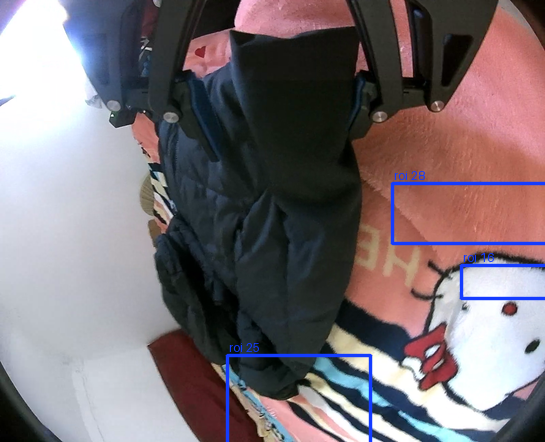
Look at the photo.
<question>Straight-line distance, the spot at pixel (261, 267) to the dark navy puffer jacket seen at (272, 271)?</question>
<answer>12 mm</answer>
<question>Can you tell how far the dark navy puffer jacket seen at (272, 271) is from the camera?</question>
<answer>164 mm</answer>
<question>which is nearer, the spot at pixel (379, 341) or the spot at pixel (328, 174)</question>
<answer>the spot at pixel (328, 174)</answer>
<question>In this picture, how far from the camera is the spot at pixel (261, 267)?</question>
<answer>172 mm</answer>
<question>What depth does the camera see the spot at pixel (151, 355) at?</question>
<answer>1325 mm</answer>
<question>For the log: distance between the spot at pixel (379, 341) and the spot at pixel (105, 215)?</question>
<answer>1335 mm</answer>
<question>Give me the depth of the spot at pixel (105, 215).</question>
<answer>925 mm</answer>
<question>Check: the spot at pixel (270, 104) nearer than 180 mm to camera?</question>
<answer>yes</answer>
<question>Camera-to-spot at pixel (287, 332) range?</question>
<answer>187 mm</answer>
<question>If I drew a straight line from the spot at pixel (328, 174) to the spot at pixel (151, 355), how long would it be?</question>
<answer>2131 mm</answer>
